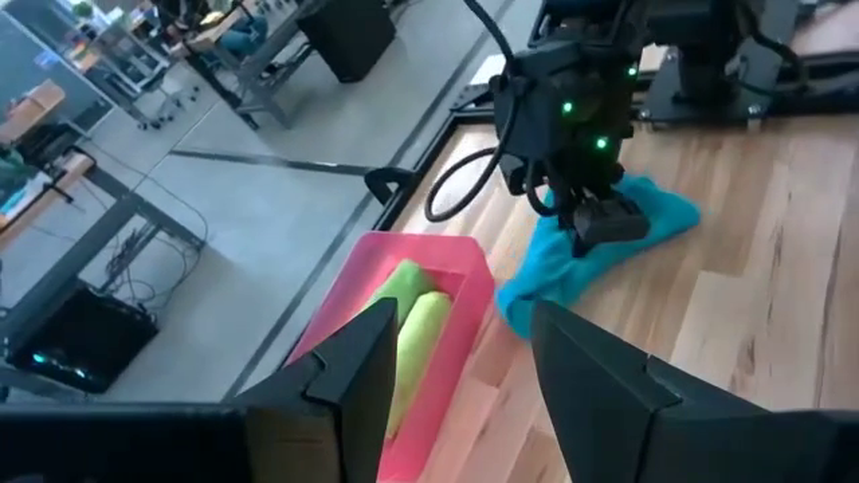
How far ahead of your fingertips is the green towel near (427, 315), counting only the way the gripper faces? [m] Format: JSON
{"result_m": 0.31}

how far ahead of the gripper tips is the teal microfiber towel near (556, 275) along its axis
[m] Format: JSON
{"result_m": 0.30}

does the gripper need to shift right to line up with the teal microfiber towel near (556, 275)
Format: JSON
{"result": true}

